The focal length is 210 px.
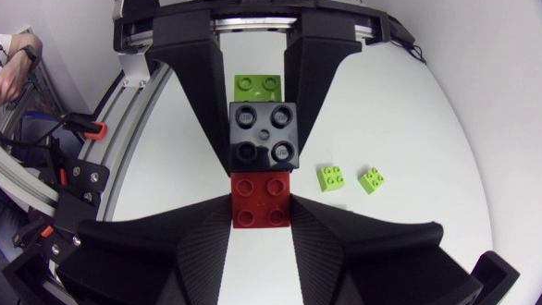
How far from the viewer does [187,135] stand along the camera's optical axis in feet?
1.026

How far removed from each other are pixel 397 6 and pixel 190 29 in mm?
1261

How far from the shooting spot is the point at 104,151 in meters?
0.230

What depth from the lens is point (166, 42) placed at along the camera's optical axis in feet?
0.254

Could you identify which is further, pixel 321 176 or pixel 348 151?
pixel 348 151

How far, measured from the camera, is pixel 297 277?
234 millimetres

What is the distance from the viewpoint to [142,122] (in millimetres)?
298

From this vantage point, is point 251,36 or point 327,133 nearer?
point 327,133

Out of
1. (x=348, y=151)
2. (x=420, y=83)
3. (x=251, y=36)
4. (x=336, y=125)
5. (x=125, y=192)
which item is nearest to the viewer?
(x=125, y=192)

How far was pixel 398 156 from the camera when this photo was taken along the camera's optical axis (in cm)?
36.5

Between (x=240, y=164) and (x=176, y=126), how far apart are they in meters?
0.267

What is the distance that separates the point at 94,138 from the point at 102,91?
1.320 meters

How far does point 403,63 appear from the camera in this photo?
601mm

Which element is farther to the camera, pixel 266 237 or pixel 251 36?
pixel 251 36

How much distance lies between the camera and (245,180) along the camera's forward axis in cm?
10.4

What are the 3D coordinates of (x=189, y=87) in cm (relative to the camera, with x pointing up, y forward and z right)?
(3.0, 8.9, -3.8)

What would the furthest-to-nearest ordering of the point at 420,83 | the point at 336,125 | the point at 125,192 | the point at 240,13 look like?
the point at 420,83 → the point at 336,125 → the point at 125,192 → the point at 240,13

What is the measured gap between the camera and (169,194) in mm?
261

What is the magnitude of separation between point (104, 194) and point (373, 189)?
383 millimetres

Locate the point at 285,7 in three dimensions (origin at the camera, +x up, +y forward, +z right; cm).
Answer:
(6.8, 8.2, 0.7)

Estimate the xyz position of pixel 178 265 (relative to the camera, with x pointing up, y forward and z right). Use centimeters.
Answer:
(-2.5, 3.8, -2.0)

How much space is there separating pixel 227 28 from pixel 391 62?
688 millimetres
